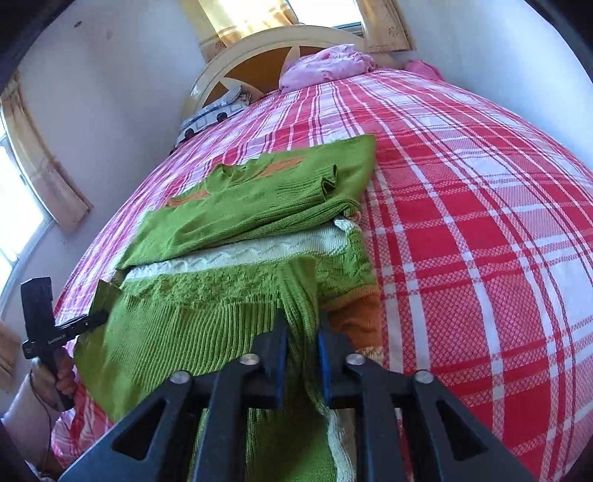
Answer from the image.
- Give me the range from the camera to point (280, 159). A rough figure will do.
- about 32cm
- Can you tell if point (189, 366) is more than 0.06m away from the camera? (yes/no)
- yes
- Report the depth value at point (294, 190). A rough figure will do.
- about 21cm
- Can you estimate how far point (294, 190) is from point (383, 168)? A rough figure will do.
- about 10cm
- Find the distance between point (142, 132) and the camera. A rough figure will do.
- about 159cm
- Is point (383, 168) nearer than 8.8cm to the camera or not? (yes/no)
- no
